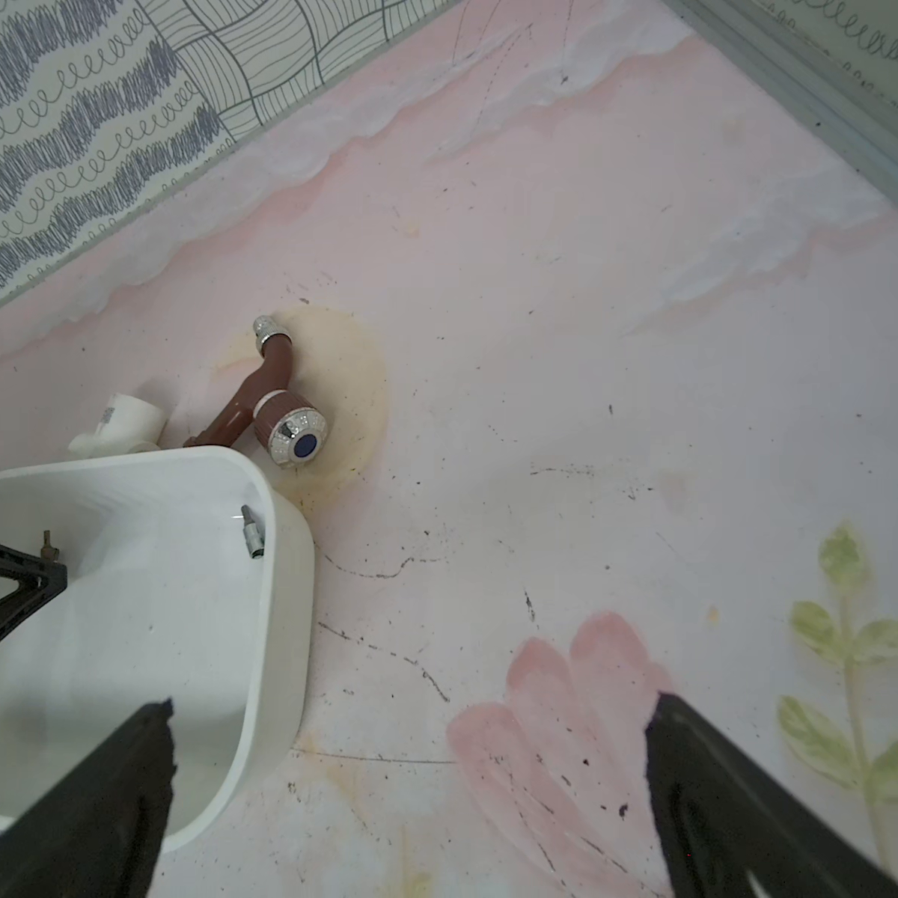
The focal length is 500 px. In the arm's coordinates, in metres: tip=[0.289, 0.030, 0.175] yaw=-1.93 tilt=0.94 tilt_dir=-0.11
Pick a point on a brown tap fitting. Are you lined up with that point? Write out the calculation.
Brown tap fitting: pixel (288, 422)
Spot straight below the gripper: (520, 705)
Error right in the image ≈ -0.113 m
Error up in the image ≈ 0.134 m
Image right, in the arm's axes = (cos(yaw), sin(yaw)) = (cos(-1.93), sin(-1.93)) = (-0.352, -0.936)
Image up, in the arm's axes = (-sin(yaw), cos(yaw)) = (0.936, -0.352)
Move = error right × image right + error up × image up = -0.113 × (-0.352, -0.936) + 0.134 × (0.936, -0.352) = (0.165, 0.059) m
Target = tip + move = (0.289, 0.030) + (0.165, 0.059) = (0.454, 0.089) m
Distance to move = √(0.165² + 0.059²) = 0.175 m
Lined up (within 0.02 m)? 0.175 ≥ 0.02, so no
